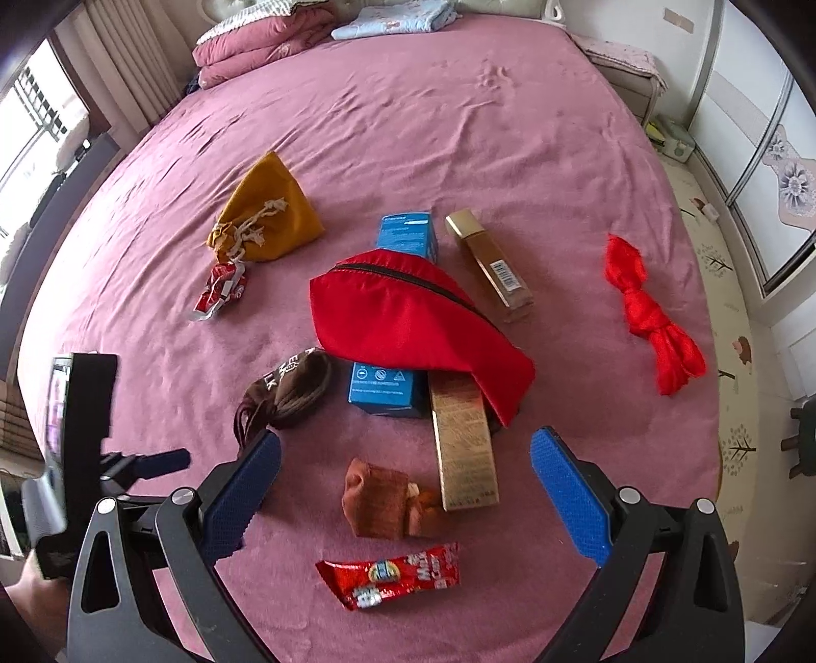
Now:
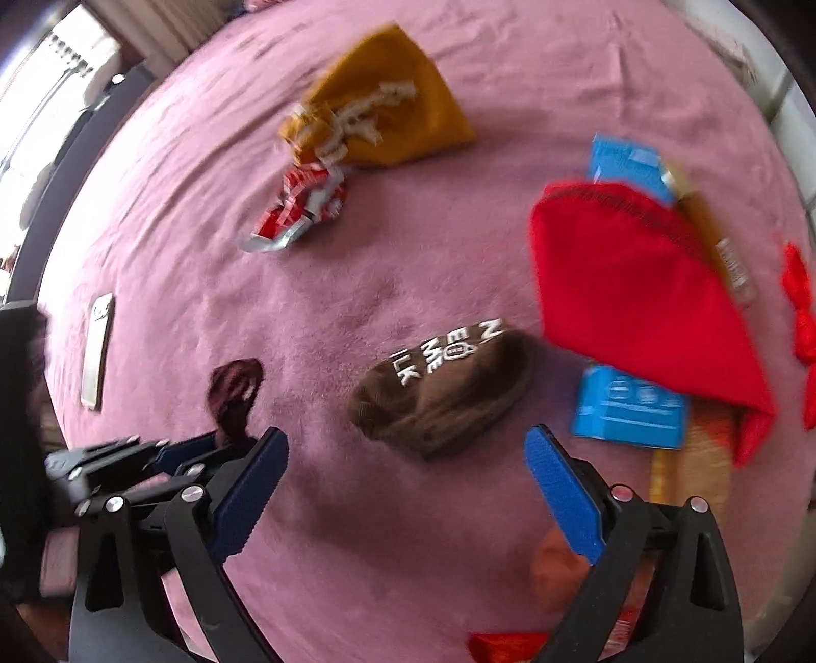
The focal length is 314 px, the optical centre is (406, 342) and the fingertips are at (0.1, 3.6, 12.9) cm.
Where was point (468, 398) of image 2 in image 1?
[297, 392]
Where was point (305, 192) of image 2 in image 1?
[221, 282]
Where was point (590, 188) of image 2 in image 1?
[346, 262]
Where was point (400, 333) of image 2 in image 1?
[271, 363]
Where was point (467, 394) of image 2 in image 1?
[295, 389]
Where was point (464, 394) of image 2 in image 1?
[294, 390]
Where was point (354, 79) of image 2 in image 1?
[248, 199]
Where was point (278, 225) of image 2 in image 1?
[207, 304]
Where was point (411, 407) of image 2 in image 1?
[272, 402]
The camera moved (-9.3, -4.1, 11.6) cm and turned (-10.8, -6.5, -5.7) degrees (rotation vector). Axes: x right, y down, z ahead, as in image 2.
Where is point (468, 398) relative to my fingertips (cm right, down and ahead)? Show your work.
Same point in image 1: (297, 392)
Lens distortion: too large to triangulate
Estimated depth ≈ 14.6 cm
Right of the camera ≈ 3.0 cm
Down from the camera ≈ 2.7 cm
Offset = (right, down, depth) − fingertips = (3.0, 2.7, 14.6) − (0.1, 3.6, 12.9) = (2.9, -0.9, 1.7) cm
Between the fingers? no
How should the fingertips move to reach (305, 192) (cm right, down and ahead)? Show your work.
Same point in image 1: (221, 282)
Lens distortion: too large to triangulate
Estimated depth ≈ 19.0 cm
Right of the camera ≈ -6.9 cm
Down from the camera ≈ -10.3 cm
Offset = (right, down, depth) − fingertips = (-6.9, -10.3, 19.0) − (0.1, 3.6, 12.9) = (-7.0, -13.9, 6.1) cm
Between the fingers? no
